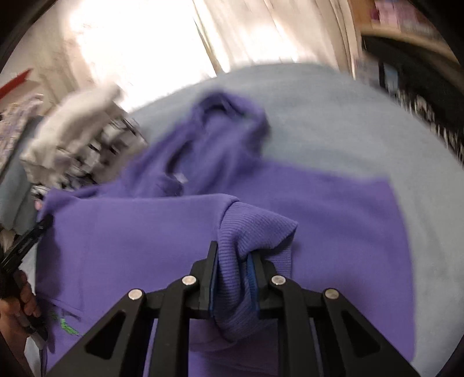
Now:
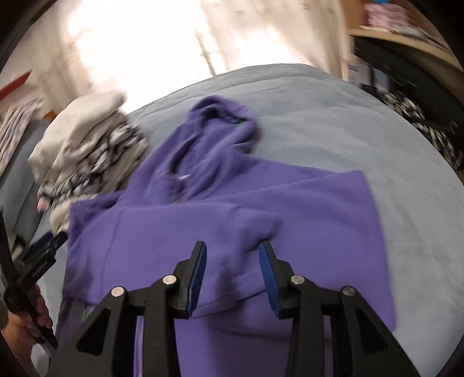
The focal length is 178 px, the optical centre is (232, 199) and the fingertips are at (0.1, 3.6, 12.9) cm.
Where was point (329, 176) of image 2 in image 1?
[351, 182]
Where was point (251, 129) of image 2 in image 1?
[259, 127]
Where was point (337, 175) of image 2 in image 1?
[359, 181]
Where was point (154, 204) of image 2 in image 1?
[139, 197]
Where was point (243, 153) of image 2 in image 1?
[251, 152]
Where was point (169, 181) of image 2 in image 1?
[165, 181]
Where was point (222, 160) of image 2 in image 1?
[226, 159]
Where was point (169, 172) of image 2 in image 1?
[165, 170]
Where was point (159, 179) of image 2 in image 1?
[153, 176]
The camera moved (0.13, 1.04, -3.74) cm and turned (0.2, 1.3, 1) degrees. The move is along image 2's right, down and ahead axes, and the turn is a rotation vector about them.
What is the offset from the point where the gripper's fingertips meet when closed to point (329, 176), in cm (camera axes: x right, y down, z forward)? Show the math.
In image 1: (351, 182)
Lens distortion: too large to triangulate
Estimated depth ≈ 20.8 cm
Right of the camera ≈ 12.8 cm
Down from the camera ≈ -3.0 cm
From the fingertips = (right, down, depth) − fingertips = (12.8, -3.0, 20.8) − (0.1, 3.6, 12.9) = (12.7, -6.6, 7.9) cm
If I closed now, would that point be between the fingertips? no
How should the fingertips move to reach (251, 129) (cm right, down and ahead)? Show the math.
In image 1: (259, 127)
Lens distortion: small
With the camera's turn undone = (259, 127) rotated by (-0.2, -1.3, -1) degrees = (254, 128)
Shift in x = 254 − 251 = 3 px, too small to triangulate
Estimated depth ≈ 30.6 cm
Right of the camera ≈ 3.4 cm
Down from the camera ≈ -12.9 cm
From the fingertips = (right, down, depth) − fingertips = (3.4, -12.9, 30.6) − (0.1, 3.6, 12.9) = (3.3, -16.5, 17.7) cm
If I closed now, would that point be between the fingertips? no
